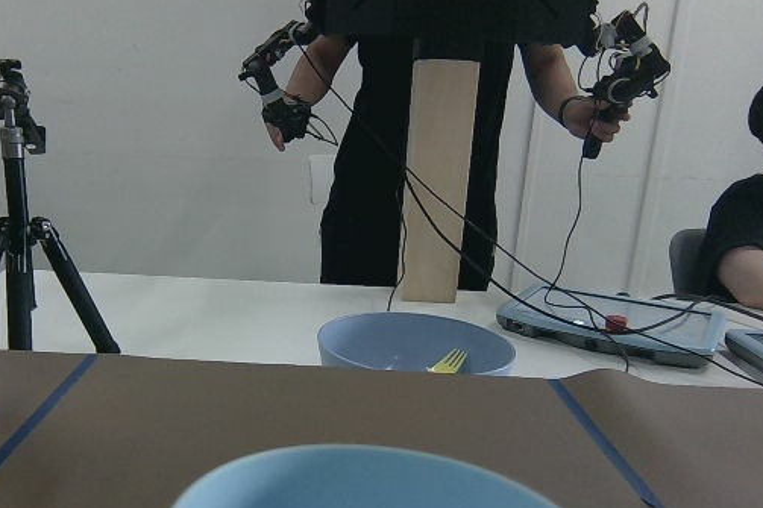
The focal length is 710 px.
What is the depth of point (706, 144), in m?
2.387
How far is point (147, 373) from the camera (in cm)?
58.1
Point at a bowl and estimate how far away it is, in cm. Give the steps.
Pixel: (386, 340)
Edge pixels: (317, 337), (511, 346)
Apparent size = √((511 - 317)² + (346 - 337)²) = 194 px
Physical size ≈ 19.6 cm
Depth = focal length · physical size / apparent size = 710 · 19.6 / 194 = 71.7 cm
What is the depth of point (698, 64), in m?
2.313
